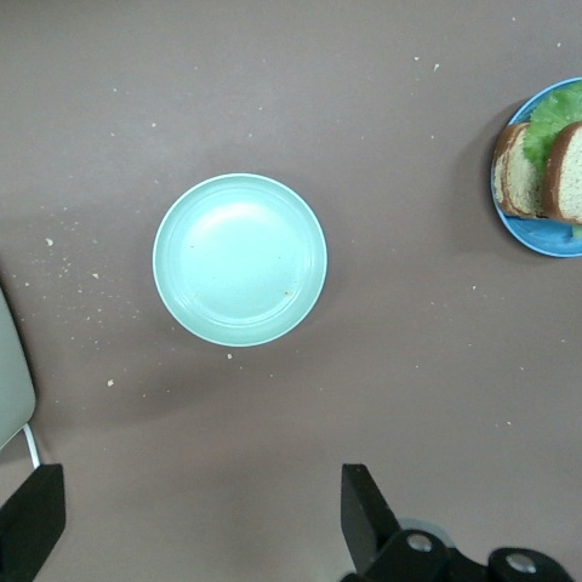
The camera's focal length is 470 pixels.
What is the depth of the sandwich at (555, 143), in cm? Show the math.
Real size ≈ 14.3 cm
Opposite edges: (555, 91), (555, 220)
Size in the image = 220 - 91 = 129 px
Distance from the camera = focal length * real size / size in the image = 470 * 14.3 / 129 = 52.1 cm
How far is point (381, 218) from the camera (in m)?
0.559
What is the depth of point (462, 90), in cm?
53.5
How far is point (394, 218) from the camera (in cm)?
55.9
